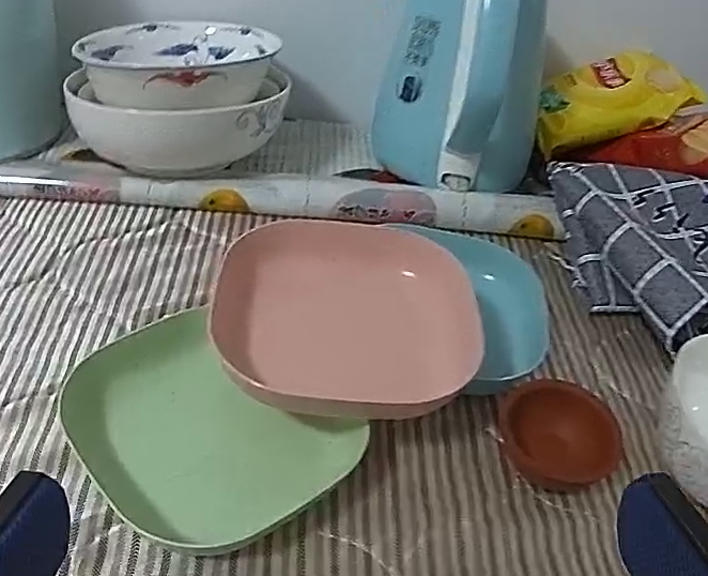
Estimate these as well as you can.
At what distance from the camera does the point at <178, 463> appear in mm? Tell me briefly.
Close to 321 millimetres.
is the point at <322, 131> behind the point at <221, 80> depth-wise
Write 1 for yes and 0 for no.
1
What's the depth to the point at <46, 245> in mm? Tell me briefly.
Estimated at 449 millimetres.
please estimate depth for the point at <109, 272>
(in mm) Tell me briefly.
Roughly 435 millimetres.
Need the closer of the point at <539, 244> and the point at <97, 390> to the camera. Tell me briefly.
The point at <97, 390> is closer to the camera.
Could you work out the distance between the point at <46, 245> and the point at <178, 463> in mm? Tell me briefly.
It comes to 223 millimetres.
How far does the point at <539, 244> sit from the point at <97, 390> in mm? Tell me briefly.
362 millimetres or so.
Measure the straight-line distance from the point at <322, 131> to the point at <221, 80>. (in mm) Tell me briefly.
It's about 181 millimetres.
